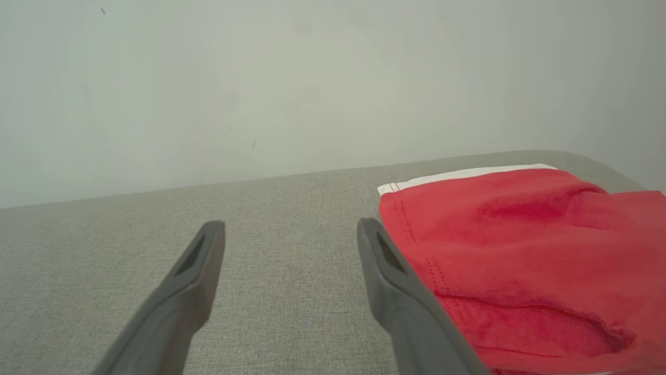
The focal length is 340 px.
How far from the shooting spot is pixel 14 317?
24.0cm

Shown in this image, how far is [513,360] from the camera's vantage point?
17.6cm

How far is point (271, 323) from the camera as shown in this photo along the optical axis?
0.225 metres

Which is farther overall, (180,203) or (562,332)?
(180,203)

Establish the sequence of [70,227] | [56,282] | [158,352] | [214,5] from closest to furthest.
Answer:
[158,352]
[56,282]
[70,227]
[214,5]

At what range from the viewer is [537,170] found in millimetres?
278

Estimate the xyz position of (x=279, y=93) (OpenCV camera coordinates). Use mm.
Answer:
(-91, -157, 566)

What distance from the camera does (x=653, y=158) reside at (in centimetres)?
63.9

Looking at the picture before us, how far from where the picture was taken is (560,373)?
17.0 cm

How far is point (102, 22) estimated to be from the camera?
50.3 cm

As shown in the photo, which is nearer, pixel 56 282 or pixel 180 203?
pixel 56 282

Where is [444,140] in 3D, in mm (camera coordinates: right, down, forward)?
(193, -80, 612)

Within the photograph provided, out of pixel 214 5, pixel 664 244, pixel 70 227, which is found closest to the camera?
pixel 664 244

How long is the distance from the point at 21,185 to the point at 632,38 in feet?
3.657

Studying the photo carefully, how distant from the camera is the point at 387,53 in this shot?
1.799 ft

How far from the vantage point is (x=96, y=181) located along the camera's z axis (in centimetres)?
61.5

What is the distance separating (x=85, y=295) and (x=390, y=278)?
0.295 meters

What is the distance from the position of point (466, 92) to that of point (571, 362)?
0.487 meters

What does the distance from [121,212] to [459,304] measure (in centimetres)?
39.8

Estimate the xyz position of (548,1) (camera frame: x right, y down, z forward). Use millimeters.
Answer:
(313, -271, 528)

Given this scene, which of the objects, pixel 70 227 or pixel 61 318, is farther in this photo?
pixel 70 227

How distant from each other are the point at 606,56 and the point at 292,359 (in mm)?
659

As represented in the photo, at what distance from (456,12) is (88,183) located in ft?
2.345
